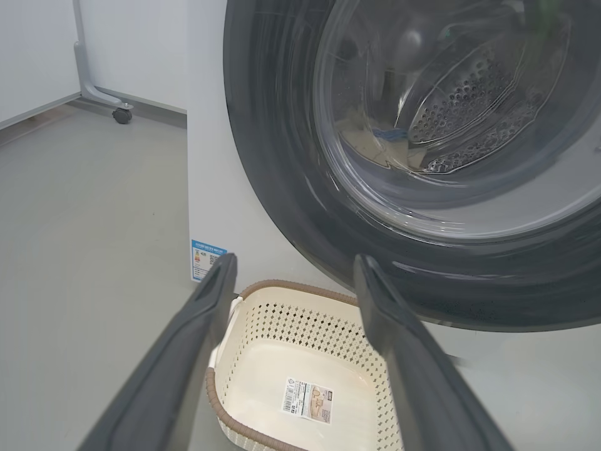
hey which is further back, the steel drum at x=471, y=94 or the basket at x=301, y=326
The basket.
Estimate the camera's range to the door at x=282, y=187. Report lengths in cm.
Approximately 37.7cm.
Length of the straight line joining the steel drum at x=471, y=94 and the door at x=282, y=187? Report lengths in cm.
Approximately 23.9cm.
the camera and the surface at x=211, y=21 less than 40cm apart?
Yes.
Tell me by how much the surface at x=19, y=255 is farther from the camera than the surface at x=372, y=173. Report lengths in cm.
Approximately 18.2cm.
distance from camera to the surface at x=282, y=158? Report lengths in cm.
Approximately 35.6cm.
